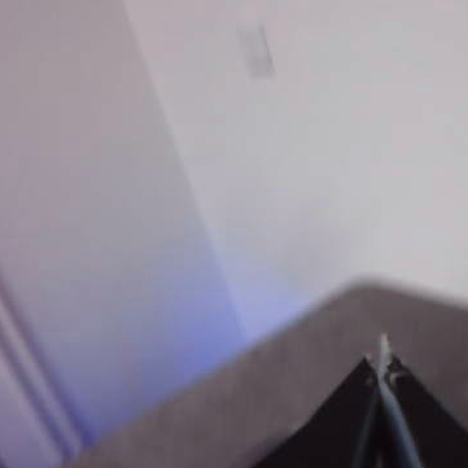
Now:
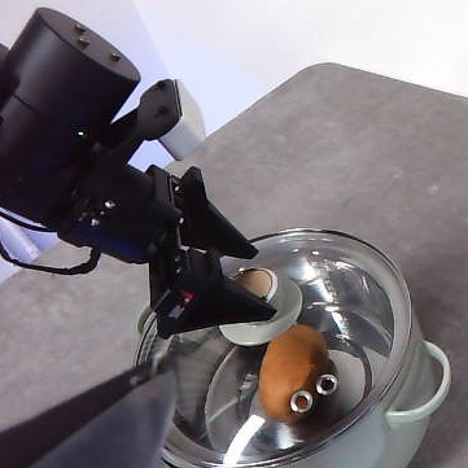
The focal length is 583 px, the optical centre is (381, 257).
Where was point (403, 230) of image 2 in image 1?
hidden
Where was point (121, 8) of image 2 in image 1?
[196, 236]
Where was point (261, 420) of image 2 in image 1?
out of view
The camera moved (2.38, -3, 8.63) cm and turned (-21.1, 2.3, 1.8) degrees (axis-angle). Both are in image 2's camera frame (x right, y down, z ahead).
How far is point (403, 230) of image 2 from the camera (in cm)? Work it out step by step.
In image 1: hidden, so can't triangulate
Depth ≈ 74.0 cm
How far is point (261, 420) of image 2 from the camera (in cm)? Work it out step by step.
In image 1: out of view, so can't triangulate
Depth ≈ 54.0 cm
